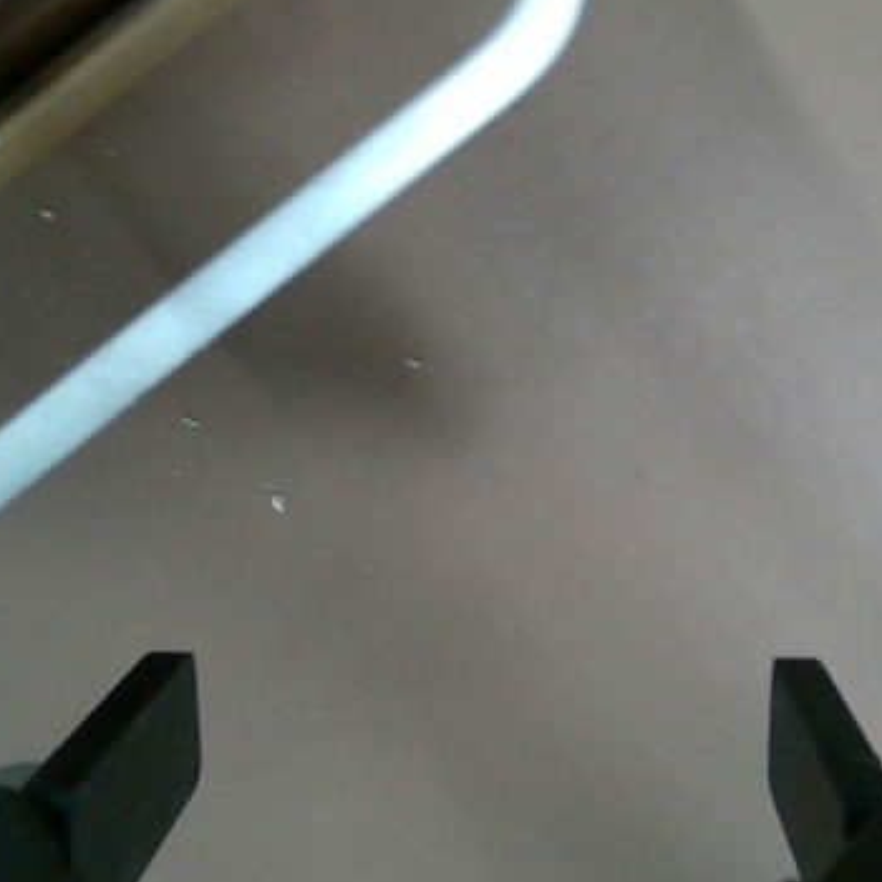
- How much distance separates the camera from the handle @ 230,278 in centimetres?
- 11.9 cm.
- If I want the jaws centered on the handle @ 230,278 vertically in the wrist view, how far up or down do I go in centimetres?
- Jog 7.4 cm up.
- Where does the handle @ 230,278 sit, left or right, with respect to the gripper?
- Left.
